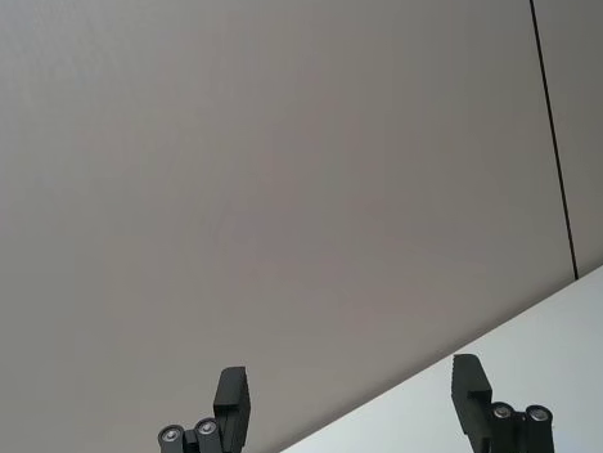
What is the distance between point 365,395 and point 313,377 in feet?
0.208

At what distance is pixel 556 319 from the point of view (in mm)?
434

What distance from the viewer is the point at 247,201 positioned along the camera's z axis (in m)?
0.412

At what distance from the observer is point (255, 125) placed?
15.86 inches

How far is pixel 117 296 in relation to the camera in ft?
1.273

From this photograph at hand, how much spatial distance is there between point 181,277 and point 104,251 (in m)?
0.061

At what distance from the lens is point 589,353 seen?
392 mm

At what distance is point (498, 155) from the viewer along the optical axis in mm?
504

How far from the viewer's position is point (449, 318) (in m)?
0.518

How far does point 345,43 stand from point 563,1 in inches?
10.20

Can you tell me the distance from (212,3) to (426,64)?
19.7 cm

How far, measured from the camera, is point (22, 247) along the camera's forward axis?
0.357 meters

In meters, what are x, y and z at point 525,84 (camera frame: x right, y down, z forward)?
(0.227, -0.144, 0.501)

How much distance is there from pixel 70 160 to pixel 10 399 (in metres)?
0.179

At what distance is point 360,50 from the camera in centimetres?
42.5

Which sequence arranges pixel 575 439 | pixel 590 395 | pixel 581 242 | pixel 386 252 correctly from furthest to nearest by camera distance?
pixel 581 242 → pixel 386 252 → pixel 590 395 → pixel 575 439

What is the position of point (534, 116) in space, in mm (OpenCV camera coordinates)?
(242, -114, 514)

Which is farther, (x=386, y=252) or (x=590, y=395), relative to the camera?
(x=386, y=252)

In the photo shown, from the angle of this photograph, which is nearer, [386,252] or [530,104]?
[386,252]

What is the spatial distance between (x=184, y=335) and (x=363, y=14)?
0.303m

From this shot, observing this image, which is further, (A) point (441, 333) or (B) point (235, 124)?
(A) point (441, 333)

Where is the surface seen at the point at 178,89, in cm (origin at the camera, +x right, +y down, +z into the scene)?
(-9.1, -10.1, 37.6)

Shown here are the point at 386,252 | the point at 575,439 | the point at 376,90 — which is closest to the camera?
the point at 575,439
